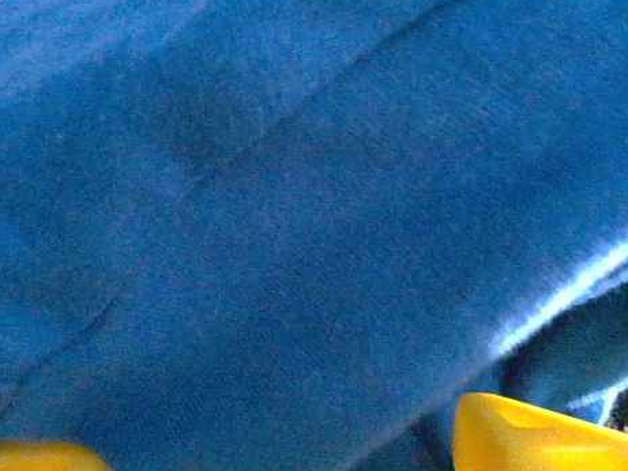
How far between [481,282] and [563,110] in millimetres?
22

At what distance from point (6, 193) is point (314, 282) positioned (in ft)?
0.142

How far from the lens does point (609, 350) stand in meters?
0.102

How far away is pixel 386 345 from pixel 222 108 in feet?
0.115

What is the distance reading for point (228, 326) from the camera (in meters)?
0.068

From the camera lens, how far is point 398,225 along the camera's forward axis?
65mm

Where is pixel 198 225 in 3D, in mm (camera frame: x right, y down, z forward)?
(-15, -1, 68)

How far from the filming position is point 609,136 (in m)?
0.061

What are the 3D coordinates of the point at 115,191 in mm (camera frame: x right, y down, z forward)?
(-26, -6, 69)

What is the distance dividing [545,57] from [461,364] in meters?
0.037

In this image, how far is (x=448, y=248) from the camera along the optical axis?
0.209 ft

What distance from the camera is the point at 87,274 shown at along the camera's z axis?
0.229ft

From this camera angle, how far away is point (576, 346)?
10.5cm

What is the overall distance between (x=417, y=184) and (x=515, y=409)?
0.043m

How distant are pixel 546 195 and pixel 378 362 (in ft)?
0.091

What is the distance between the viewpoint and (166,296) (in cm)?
6.8

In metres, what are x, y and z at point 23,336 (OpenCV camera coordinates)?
(-0.039, 0.013, 0.070)

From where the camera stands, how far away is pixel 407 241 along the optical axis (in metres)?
0.065
